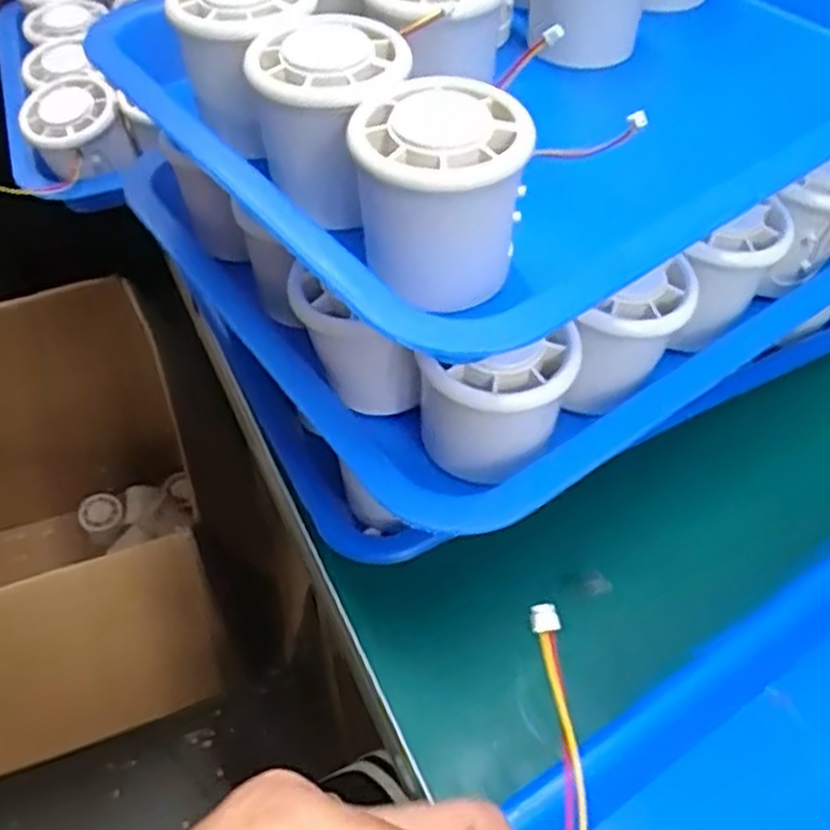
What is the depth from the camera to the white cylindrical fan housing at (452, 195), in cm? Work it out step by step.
Edge pixels: (440, 76), (440, 313)
Physical span parallel to the image plane ≈ 7.9 cm
Span in pixels = 313 − 76 = 237 px
Focal length ≈ 810 px
Distance = focal length × physical span / span in pixels = 810 × 7.9 / 237 = 27.0 cm
